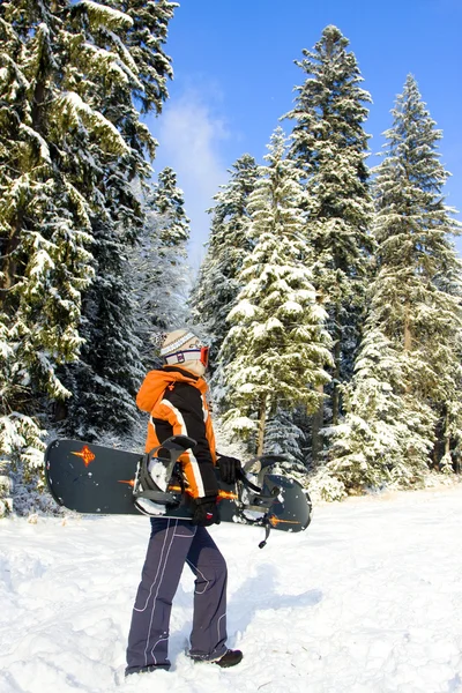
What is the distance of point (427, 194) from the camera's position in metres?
20.5

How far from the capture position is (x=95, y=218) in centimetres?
1430

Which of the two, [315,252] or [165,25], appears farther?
[315,252]

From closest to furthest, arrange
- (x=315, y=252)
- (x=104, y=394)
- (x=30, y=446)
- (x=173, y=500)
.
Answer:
1. (x=173, y=500)
2. (x=30, y=446)
3. (x=104, y=394)
4. (x=315, y=252)

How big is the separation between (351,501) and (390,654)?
1229 centimetres

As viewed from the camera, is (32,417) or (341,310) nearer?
(32,417)

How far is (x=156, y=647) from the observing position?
294 centimetres

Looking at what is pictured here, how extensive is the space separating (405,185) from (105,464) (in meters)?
20.6

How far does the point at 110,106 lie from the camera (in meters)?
14.4

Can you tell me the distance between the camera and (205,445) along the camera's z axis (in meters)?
3.24

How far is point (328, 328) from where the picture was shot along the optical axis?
67.9 ft

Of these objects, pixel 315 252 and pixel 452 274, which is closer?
pixel 315 252

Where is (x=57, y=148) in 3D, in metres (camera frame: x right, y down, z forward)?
(-3.27, -3.72, 9.00)

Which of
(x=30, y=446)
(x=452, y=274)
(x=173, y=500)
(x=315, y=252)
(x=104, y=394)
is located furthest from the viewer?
(x=452, y=274)

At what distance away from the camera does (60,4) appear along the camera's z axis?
361 inches

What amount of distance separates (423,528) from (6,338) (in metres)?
7.73

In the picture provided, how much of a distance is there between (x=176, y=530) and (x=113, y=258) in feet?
41.1

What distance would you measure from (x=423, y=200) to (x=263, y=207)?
8154 millimetres

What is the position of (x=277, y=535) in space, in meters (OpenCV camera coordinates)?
(0.78, 3.14, 7.97)

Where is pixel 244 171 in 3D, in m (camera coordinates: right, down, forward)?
(0.75, -9.87, 27.03)

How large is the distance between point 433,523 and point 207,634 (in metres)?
6.73

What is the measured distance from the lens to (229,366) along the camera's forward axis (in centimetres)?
1670

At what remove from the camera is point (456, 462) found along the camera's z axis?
1064 inches
